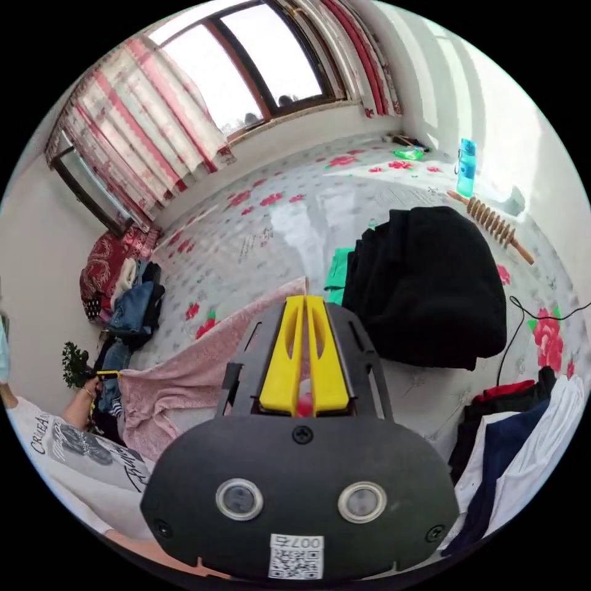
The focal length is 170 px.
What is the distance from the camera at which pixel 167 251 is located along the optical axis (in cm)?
115.0

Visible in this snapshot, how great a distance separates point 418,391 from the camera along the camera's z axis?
0.848 feet

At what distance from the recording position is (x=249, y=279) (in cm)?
58.1

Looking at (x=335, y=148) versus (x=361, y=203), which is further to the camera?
(x=335, y=148)

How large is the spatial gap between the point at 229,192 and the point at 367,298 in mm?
1499

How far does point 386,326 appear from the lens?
0.214 m

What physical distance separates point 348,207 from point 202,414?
844mm

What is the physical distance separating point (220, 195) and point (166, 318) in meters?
1.152

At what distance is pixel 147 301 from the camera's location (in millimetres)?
634

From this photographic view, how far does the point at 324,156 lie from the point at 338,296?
1.234 meters

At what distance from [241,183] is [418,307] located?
154.9 cm

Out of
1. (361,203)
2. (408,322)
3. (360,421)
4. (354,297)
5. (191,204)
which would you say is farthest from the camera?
(191,204)

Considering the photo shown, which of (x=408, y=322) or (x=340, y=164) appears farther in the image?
(x=340, y=164)

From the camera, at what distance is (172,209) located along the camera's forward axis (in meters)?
1.303

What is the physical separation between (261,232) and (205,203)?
107.4 cm

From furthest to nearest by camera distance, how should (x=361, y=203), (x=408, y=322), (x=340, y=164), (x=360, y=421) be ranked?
1. (x=340, y=164)
2. (x=361, y=203)
3. (x=408, y=322)
4. (x=360, y=421)

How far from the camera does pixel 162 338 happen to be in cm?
62.5

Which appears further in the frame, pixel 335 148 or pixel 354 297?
pixel 335 148

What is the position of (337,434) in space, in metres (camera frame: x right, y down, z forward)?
(0.012, 0.041, 0.043)

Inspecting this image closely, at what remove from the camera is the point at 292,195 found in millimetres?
787

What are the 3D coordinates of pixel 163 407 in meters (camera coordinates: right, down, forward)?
(-0.463, 0.365, 0.424)

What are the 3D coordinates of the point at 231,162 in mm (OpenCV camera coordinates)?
(-521, -1099, 1054)

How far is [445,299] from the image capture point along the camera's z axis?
0.188 meters
